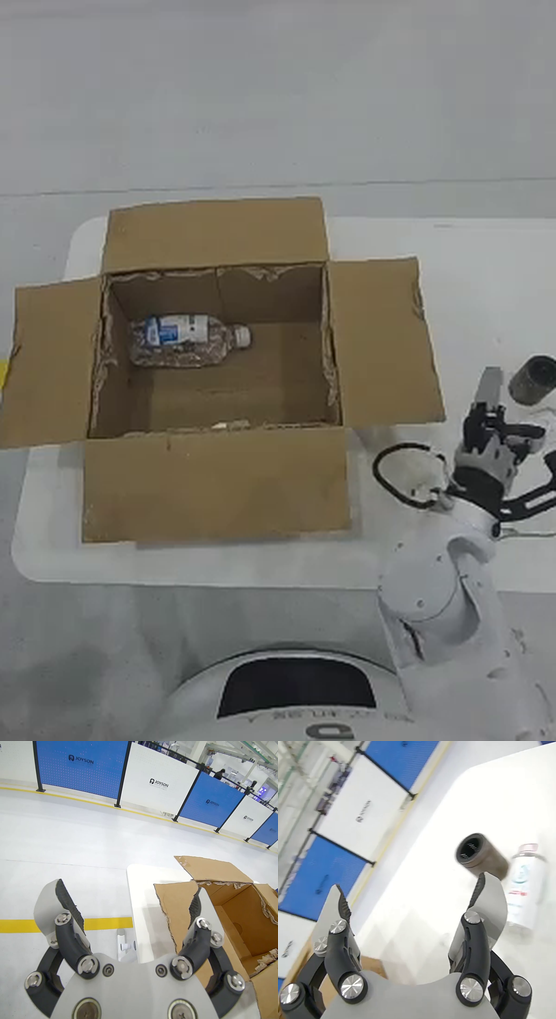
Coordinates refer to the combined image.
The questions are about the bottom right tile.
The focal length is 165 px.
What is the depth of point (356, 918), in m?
2.690
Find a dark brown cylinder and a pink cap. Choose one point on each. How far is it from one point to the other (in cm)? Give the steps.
Dark brown cylinder: pixel (481, 857), depth ≈ 21.8 cm
Pink cap: pixel (529, 848), depth ≈ 19.7 cm
Difference in the image plane ≈ 5.5 cm
Depth difference = 21.8 - 19.7 = 2.1 cm
Straight-line distance = √(difference in the image plane² + depth difference²) = √(5.5² + 2.1²) = 5.9 cm
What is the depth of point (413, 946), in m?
0.344
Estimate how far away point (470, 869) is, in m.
0.237
